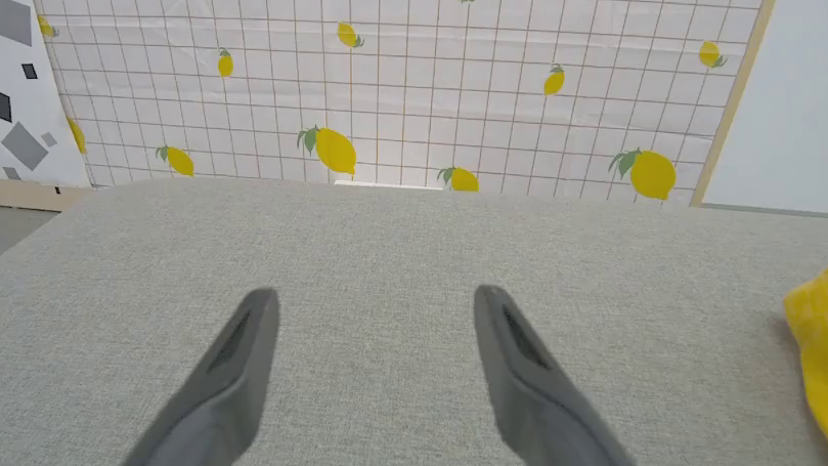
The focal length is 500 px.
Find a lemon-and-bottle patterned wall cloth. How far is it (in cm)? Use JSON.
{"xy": [439, 53], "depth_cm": 85.5}
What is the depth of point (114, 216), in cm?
42.9
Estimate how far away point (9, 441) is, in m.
0.230
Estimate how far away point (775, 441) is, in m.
0.218
